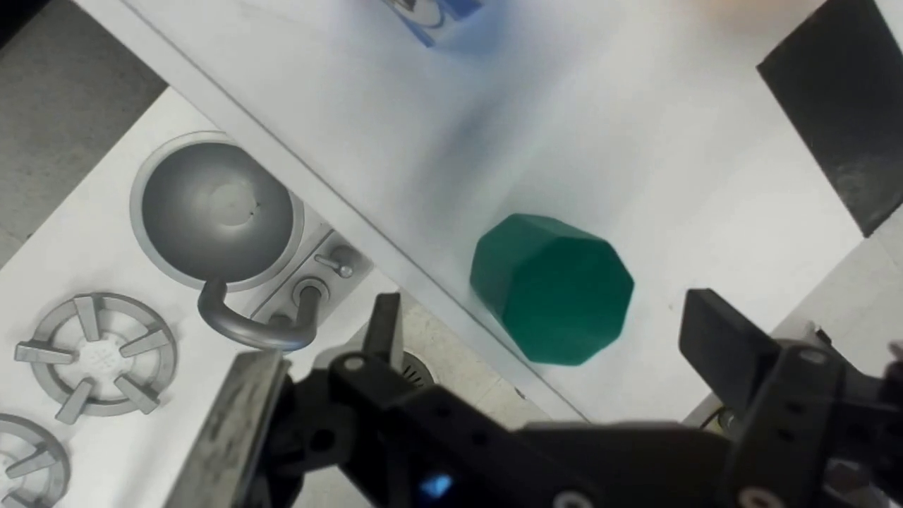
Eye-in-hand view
Compute the real length of the green block @ column 550, row 276. (in cm) Answer: 5.1
